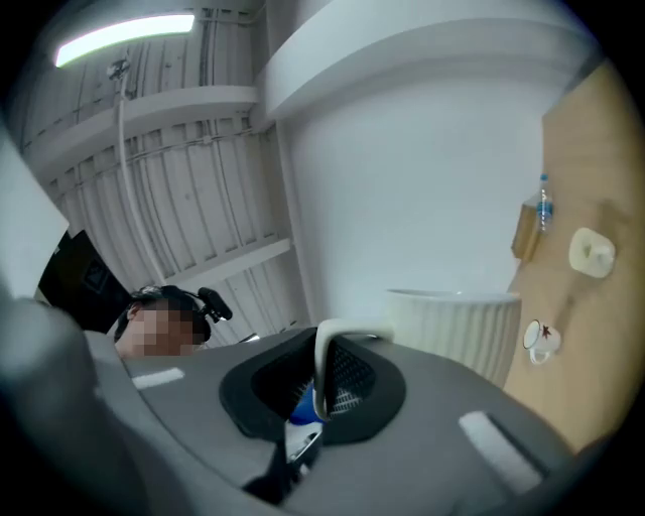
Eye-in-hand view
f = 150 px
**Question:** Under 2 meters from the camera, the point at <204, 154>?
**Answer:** Yes

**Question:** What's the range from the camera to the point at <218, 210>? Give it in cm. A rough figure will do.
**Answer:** 138 centimeters

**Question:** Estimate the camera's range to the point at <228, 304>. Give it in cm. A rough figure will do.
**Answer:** 166 centimeters

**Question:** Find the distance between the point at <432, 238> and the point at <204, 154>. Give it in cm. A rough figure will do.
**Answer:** 203 centimeters

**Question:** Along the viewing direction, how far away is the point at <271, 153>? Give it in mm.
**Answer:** 1385 millimeters

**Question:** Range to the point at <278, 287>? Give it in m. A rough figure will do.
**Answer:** 2.11 meters

